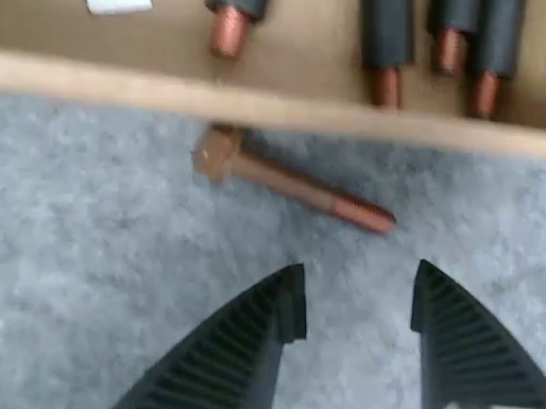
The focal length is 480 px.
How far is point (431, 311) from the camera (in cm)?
10.9
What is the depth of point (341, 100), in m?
0.167
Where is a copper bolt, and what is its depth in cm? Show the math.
Position in the image: (233, 22)
Opposite edges: (220, 55), (236, 8)
Apparent size = √((236 - 220)² + (55 - 8)²) = 50 px
Actual size ≈ 1.4 cm
Distance = focal length · actual size / apparent size = 480 · 1.4 / 50 = 13.4 cm
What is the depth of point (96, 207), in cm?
14.7
